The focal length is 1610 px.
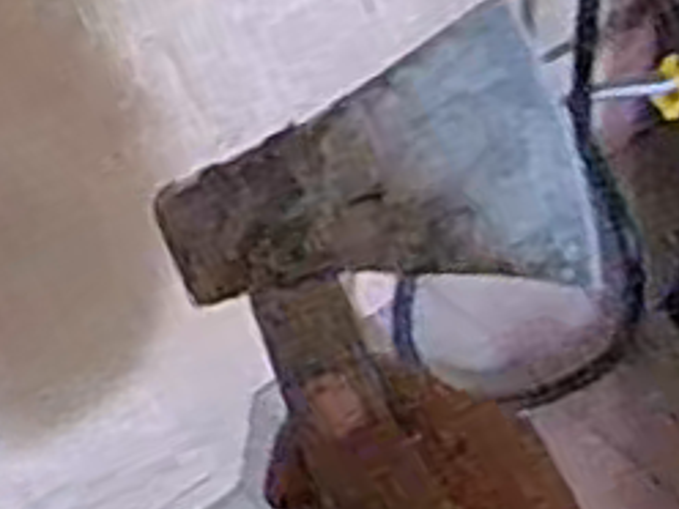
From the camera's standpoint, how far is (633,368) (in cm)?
110.6

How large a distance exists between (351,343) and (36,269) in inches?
14.56

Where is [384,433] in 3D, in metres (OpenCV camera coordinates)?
(0.012, 0.050, 0.453)

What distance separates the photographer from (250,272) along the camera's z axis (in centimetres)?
44.6

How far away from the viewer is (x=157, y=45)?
746mm

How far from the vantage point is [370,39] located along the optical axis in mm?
886

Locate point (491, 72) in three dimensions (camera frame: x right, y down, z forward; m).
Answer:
(0.039, -0.047, 0.430)

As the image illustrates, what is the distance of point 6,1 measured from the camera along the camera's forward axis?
0.659 m

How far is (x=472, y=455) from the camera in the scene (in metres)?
0.452

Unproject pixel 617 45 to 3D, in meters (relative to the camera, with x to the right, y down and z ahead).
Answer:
(0.180, -0.136, 1.092)

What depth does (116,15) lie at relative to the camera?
0.711 metres

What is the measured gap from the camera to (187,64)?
2.535ft

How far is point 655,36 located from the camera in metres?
1.081
